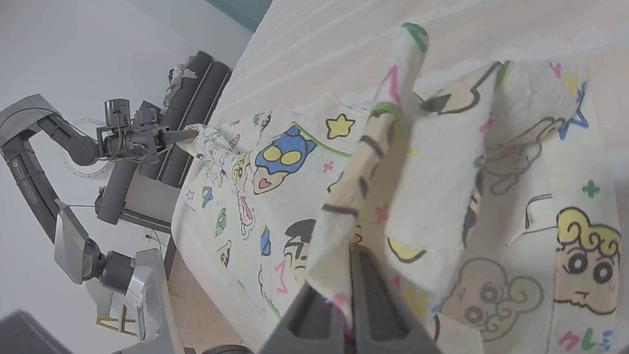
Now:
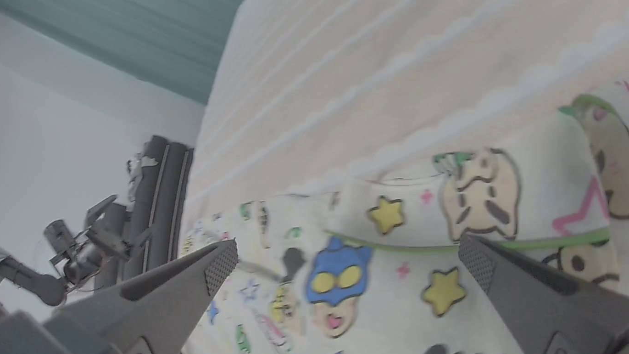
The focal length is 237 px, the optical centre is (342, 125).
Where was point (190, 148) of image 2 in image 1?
[230, 70]
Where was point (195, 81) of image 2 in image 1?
[249, 9]
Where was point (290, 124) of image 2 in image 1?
[313, 57]
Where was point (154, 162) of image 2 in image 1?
[195, 76]
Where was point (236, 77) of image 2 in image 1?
[285, 12]
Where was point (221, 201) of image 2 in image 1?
[242, 112]
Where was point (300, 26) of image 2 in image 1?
out of view
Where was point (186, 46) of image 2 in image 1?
out of view
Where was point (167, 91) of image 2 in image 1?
[221, 14]
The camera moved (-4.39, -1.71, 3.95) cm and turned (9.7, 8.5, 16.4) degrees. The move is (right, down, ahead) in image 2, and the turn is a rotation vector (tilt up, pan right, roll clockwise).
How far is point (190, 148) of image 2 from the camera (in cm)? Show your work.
In image 1: (230, 70)
Lens distortion: too large to triangulate
Depth by eye: about 189.2 cm
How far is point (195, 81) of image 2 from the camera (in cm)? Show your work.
In image 1: (249, 9)
Lens distortion: too large to triangulate
Depth by eye: about 199.7 cm
